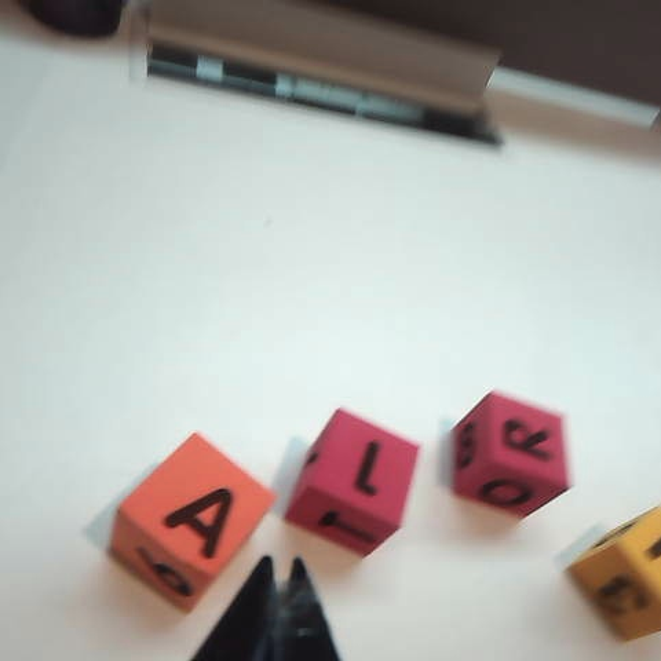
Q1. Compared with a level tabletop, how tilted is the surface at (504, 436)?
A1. 2 deg

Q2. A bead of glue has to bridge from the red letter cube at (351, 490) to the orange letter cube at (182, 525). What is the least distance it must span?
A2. 0.020 m

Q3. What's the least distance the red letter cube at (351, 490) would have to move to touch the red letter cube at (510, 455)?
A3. 0.046 m

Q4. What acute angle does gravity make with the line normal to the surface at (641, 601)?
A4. 88 deg

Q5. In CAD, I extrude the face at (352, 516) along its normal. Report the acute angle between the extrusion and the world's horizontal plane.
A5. 1 deg

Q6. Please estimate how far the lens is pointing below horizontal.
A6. 48 deg

